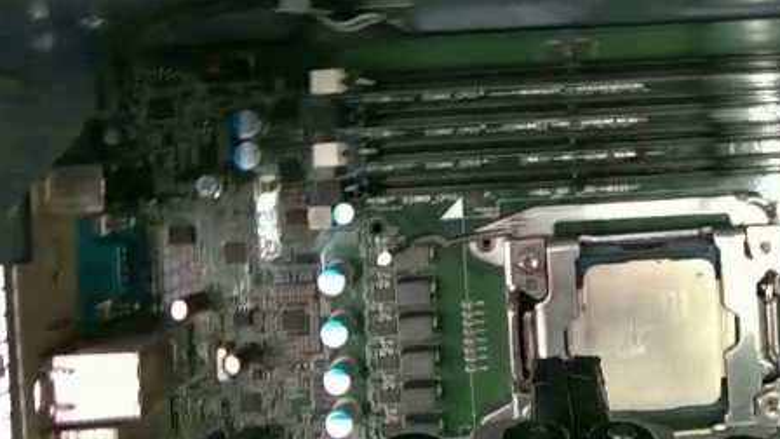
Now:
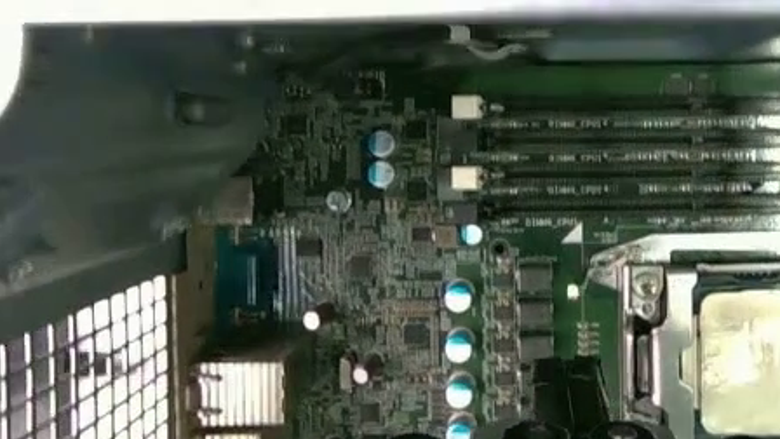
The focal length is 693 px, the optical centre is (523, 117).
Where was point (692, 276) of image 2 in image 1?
[574, 248]
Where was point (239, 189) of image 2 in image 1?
[89, 174]
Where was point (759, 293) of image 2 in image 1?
[646, 263]
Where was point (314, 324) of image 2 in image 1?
[182, 313]
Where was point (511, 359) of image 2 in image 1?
[394, 342]
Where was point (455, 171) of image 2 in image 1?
[317, 148]
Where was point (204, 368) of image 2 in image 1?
[56, 362]
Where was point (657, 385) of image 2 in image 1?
hidden
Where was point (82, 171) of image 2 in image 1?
out of view
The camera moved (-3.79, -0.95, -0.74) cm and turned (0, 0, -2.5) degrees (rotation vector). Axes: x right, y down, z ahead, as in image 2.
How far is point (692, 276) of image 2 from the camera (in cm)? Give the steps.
Match in image 1: (574, 248)
Lens distortion: small
With the camera's turn undone = (574, 248) rotated by (0, 0, 2.5) degrees = (568, 250)
Disparity in x = 568 − 692 = -124 px
Pixels from centre = 568 − 523 = 45 px
Depth = (focal length × move right − pixels from centre × move ahead) ÷ disparity = (693 × (-3.79) − 45 × (-0.74)) ÷ (-124) = (-2626.47 − (-33.3)) ÷ (-124) = -2593.17 ÷ (-124) = 20.9 cm
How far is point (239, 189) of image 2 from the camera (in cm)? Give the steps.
Match in image 1: (89, 174)
Lens distortion: small
With the camera's turn undone = (89, 174) rotated by (0, 0, 2.5) degrees = (87, 155)
Disparity in x = 87 − 239 = -152 px
Pixels from centre = 87 − 523 = -436 px
Depth = (focal length × move right − pixels from centre × move ahead) ÷ disparity = (693 × (-3.79) − (-436) × (-0.74)) ÷ (-152) = (-2626.47 − 322.64) ÷ (-152) = -2949.11 ÷ (-152) = 19.4 cm
